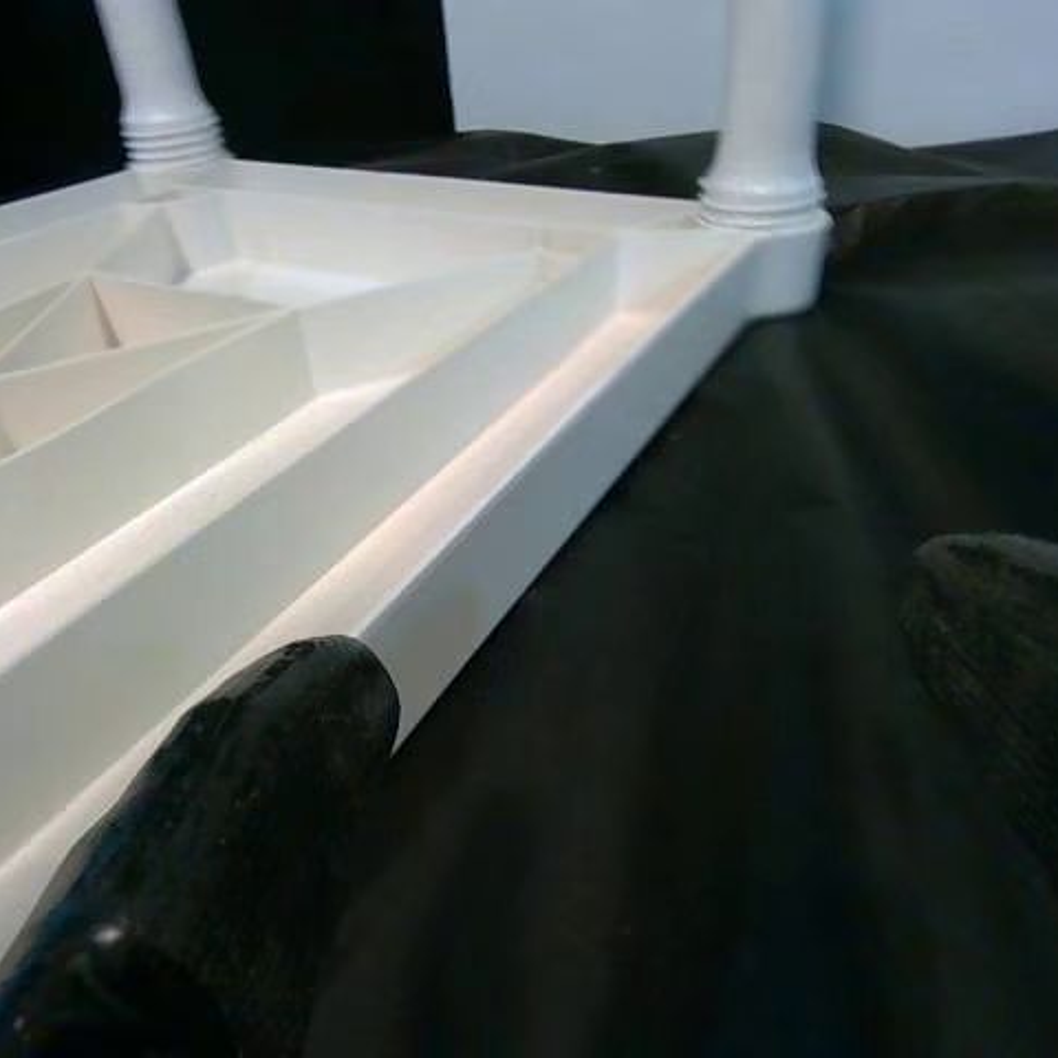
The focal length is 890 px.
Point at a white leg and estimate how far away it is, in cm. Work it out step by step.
Location: (170, 126)
Edge pixels: (119, 89), (195, 73)
Span in the image = √((195 - 119)² + (89 - 73)²) = 78 px
True span ≈ 3.8 cm
Depth = focal length · true span / span in the image = 890 · 3.8 / 78 = 43.4 cm
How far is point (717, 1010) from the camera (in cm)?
13.5
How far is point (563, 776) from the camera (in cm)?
17.3
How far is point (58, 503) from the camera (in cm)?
21.6
